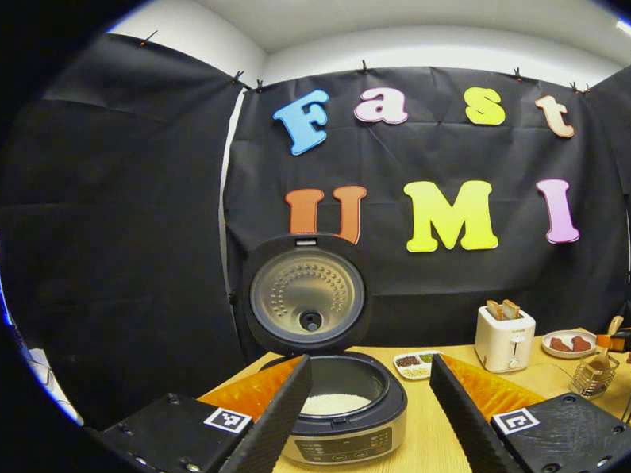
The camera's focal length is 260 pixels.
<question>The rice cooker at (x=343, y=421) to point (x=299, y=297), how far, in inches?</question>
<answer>Around 9.7 inches.</answer>
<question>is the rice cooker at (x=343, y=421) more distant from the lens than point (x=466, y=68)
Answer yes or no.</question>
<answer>No.</answer>
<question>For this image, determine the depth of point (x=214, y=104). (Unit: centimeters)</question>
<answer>Around 96.4 centimeters.</answer>
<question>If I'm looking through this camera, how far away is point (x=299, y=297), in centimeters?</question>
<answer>Around 42.7 centimeters.</answer>
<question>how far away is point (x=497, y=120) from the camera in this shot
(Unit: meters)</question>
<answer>Around 0.743 meters.</answer>
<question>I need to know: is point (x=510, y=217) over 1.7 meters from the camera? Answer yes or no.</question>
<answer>No.</answer>
